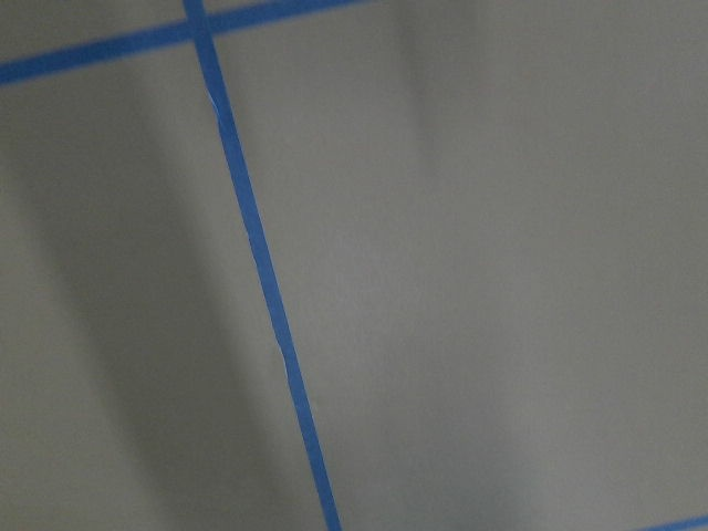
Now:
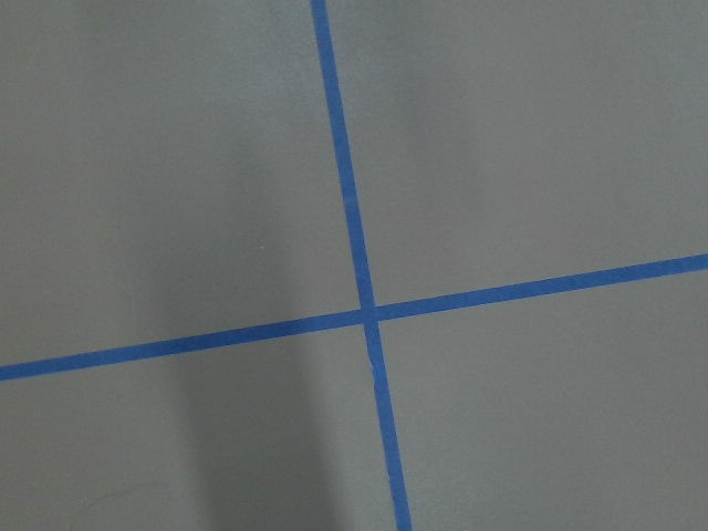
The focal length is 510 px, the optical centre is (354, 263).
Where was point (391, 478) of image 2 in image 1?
[269, 284]
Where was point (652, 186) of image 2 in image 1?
out of view
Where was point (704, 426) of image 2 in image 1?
[604, 215]
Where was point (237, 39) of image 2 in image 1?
out of view
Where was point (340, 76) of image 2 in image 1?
out of view
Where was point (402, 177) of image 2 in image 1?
out of view
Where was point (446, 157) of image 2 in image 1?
out of view
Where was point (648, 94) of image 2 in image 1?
out of view
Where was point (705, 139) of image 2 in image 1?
out of view
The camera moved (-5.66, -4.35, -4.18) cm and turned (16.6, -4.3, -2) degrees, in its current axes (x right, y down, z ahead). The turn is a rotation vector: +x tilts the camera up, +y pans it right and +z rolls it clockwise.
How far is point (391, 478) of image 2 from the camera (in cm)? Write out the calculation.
Same point in image 1: (269, 284)
Lens distortion: small
With the camera's turn undone = (269, 284) rotated by (-16.6, 4.3, 2) degrees = (301, 435)
Shift in x = 301 - 391 = -90 px
Pixels from centre = 301 - 354 = -53 px
Depth = (focal length * move right - pixels from centre * move ahead) / shift = (510 * (-5.66) - (-53) * (-4.18)) / (-90) = (-2886.6 - 221.54) / (-90) = -3108.14 / (-90) = 34.5 cm
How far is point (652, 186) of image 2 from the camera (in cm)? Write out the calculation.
Same point in image 1: out of view, so can't triangulate
Depth ≈ 34.5 cm
